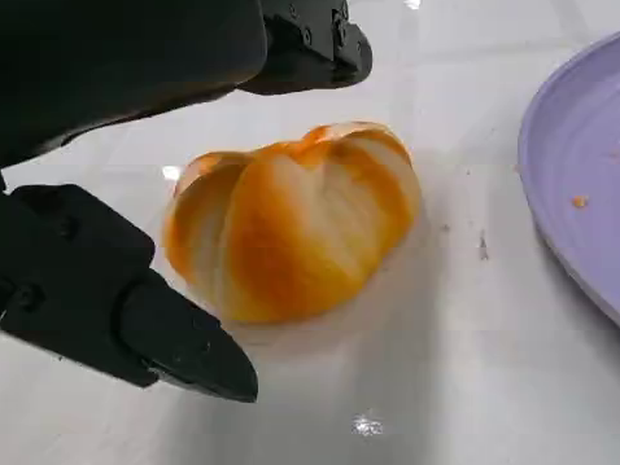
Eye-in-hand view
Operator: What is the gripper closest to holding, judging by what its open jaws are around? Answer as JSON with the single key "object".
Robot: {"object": "bread roll"}
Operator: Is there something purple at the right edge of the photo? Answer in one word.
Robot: Yes
Operator: What's the distance to the point at column 615, row 77 from the camera position?
Robot: Somewhere near 22 cm.
Operator: Tell me how far into the scene the point at column 441, row 277 sits, measured from the camera.
Robot: Approximately 19 cm.
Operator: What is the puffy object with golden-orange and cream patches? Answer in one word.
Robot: Bread
Operator: Is the point at column 231, row 198 nearer the camera than the point at column 36, row 359 is? Return a boolean.
Robot: true
Operator: Please tell me whether the bread near column 295, row 220 or the point at column 257, row 328 is farther from the camera.
Robot: The point at column 257, row 328, it's more distant.
